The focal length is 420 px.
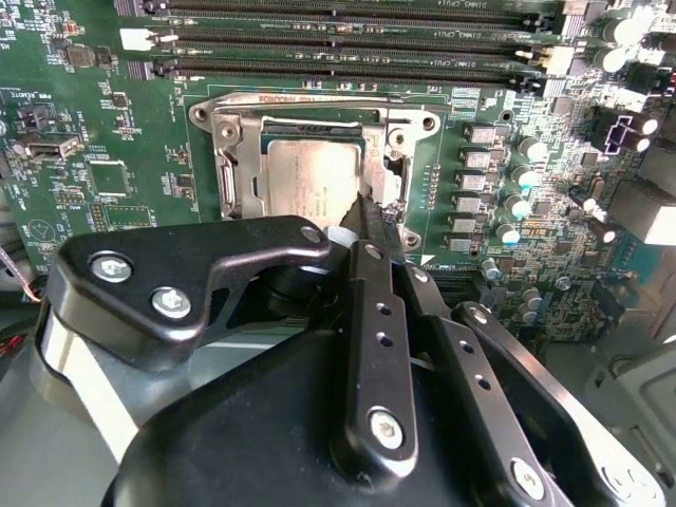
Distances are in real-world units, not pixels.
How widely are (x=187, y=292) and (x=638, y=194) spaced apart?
7.31 inches

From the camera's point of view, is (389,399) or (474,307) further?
(474,307)

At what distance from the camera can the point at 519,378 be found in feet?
0.33

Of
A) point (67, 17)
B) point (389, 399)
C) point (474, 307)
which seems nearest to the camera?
point (389, 399)

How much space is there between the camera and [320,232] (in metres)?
0.12

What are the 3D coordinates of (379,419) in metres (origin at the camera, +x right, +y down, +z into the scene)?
(0.007, 0.026, 0.065)

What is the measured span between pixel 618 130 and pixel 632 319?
91mm

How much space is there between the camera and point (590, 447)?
0.08 metres

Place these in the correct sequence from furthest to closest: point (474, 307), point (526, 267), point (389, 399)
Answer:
point (526, 267) → point (474, 307) → point (389, 399)

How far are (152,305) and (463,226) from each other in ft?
0.49

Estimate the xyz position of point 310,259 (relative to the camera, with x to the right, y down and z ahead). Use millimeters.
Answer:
(-7, 2, 106)

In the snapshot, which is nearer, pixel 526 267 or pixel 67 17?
pixel 67 17

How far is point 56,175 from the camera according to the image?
0.18 m

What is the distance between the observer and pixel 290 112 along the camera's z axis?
0.554 ft

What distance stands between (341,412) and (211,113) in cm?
13.9

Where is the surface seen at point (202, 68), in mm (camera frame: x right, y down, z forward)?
(-52, -70, 160)

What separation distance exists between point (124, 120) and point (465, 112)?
141mm

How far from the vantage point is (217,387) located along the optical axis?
66mm

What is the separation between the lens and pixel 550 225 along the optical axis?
0.647 ft

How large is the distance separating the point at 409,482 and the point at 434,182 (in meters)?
0.14

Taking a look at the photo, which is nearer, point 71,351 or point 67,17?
point 71,351

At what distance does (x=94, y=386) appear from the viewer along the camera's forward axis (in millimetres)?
68

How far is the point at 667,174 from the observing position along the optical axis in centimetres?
16.7
